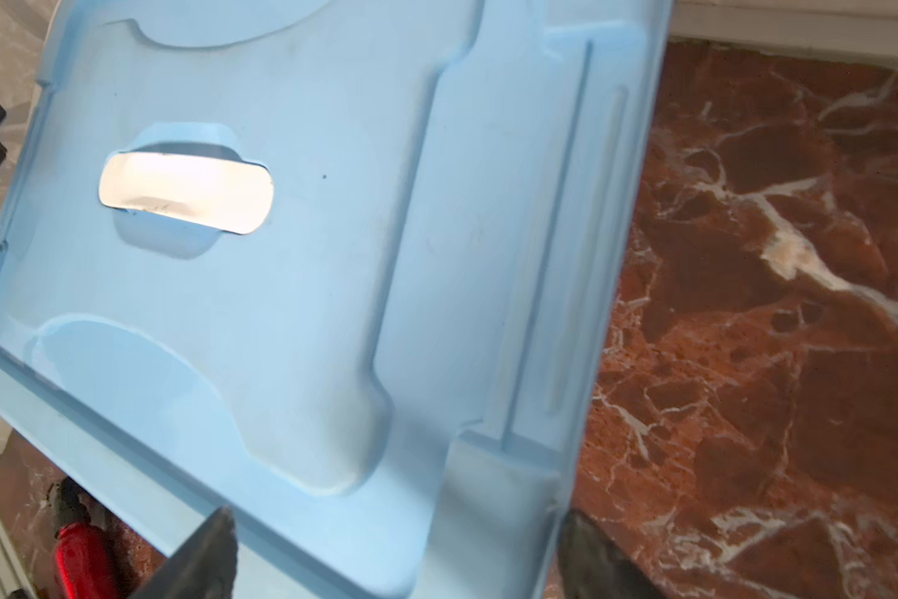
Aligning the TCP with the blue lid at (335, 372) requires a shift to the left.
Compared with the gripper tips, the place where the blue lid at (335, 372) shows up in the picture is higher.
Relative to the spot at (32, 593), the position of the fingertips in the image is higher.
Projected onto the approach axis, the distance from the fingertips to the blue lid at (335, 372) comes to 40 mm.
